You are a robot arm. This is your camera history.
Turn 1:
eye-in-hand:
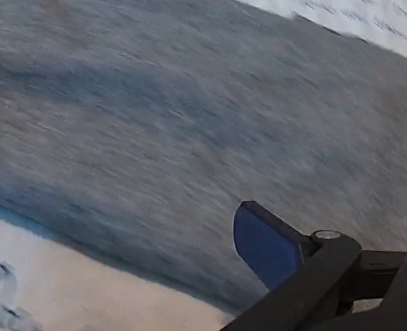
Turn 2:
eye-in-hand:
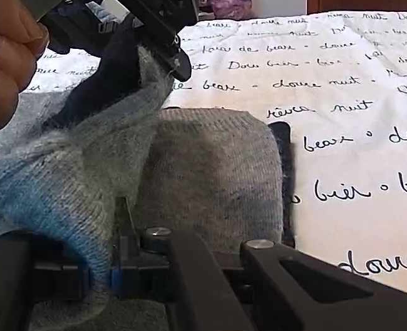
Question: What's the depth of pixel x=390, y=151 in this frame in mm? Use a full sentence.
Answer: The distance from the camera to pixel x=390, y=151 comes out to 328 millimetres.

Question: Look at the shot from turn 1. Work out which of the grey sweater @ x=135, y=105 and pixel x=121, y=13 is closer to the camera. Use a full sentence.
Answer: Comparing the grey sweater @ x=135, y=105 with pixel x=121, y=13, the nearer to the camera is the grey sweater @ x=135, y=105.

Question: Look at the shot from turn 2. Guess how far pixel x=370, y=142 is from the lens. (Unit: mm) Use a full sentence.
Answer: The estimated depth of pixel x=370, y=142 from the camera is 341 millimetres.

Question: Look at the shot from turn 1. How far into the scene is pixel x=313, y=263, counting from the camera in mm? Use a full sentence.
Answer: Looking through the camera, pixel x=313, y=263 is about 88 millimetres away.

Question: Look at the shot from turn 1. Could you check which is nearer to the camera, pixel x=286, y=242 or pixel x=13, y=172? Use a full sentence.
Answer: From the camera's viewpoint, the closer of pixel x=286, y=242 and pixel x=13, y=172 is pixel x=286, y=242.

